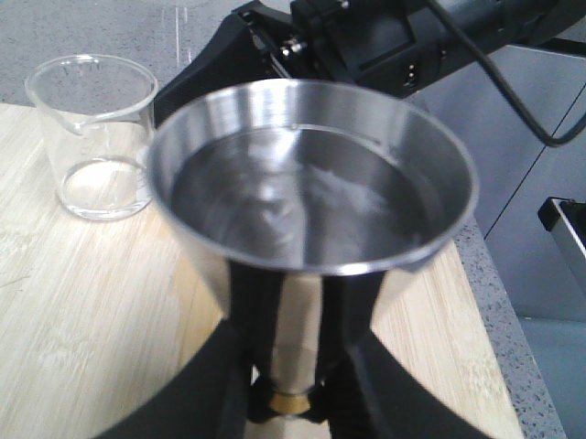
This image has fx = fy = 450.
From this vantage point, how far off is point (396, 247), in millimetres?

93 mm.

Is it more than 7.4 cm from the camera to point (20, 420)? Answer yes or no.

Yes.

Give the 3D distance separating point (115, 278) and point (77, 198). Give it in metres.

0.05 m.

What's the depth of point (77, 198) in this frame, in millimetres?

223 mm.

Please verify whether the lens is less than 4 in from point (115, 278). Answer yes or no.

No.

